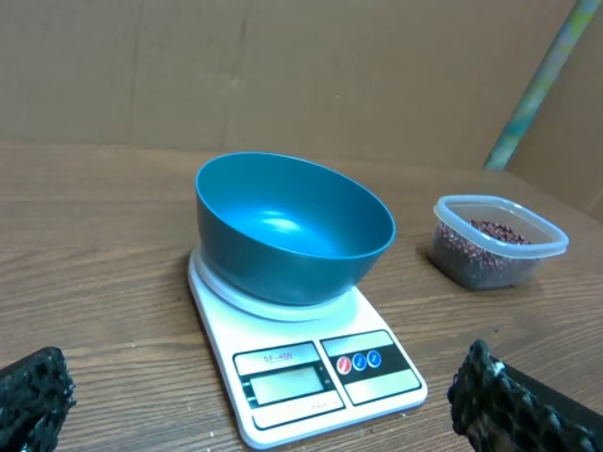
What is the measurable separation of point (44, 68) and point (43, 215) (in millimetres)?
221

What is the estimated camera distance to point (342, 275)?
0.970 ft

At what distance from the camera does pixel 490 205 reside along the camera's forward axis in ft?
1.872

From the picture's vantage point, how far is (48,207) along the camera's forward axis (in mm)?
399

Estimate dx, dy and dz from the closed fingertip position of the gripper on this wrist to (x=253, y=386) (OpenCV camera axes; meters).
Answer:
(-0.024, 0.073, 0.175)

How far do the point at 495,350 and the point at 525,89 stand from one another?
0.754 metres

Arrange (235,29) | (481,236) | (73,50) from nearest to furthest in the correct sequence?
(481,236) < (73,50) < (235,29)

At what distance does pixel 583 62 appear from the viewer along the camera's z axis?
3.033 feet

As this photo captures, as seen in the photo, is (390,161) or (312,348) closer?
(312,348)

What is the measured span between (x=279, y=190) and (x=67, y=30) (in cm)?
34.0

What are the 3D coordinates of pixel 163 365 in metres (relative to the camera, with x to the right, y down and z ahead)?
(-0.098, 0.100, 0.283)

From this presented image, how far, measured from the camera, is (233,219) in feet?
1.267

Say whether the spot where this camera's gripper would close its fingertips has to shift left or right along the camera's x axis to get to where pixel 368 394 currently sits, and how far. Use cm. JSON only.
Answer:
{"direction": "right", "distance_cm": 5.6}

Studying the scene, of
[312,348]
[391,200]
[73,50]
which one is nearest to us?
[312,348]

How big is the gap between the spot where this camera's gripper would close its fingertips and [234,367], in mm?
195

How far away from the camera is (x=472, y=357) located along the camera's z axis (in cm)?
9.9

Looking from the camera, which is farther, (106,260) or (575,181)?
(575,181)

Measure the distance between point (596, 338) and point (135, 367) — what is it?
1.619 ft

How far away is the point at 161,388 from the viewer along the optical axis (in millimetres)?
267

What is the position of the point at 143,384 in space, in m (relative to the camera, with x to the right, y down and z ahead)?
(-0.106, 0.107, 0.266)

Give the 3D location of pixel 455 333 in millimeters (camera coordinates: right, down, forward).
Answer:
(152, 106, 415)

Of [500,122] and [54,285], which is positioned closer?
[54,285]

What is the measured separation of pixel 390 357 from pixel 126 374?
20.0 cm

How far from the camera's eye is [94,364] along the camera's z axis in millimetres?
266

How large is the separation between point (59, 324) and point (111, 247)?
0.338 ft

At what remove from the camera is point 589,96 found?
0.916 m

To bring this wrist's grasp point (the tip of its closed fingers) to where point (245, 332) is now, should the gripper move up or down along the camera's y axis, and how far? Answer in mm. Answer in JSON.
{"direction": "down", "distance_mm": 45}
